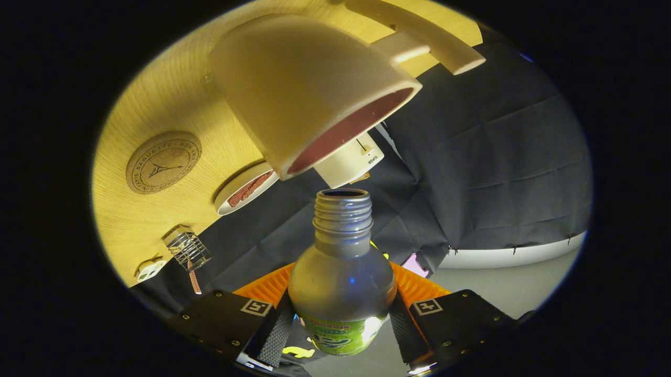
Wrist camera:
The white box near column 352, row 162 and the point at column 425, row 254 sit about 1.10m from each other.
By my estimate, the white box near column 352, row 162 is 0.40m from the camera.
The point at column 204, row 156 has a depth from the camera of 0.15m.
The distance between the lens and the point at column 425, row 254 is 1.10m.
The z-distance from the camera to the point at column 423, row 215 is 1.09m.
Measured in 3D, the distance from the point at column 439, row 218 to the point at column 423, row 215 is 0.19m.
Comparing how far the point at column 231, row 112 and the point at column 439, row 218 are from the camera, the farther is the point at column 439, row 218.
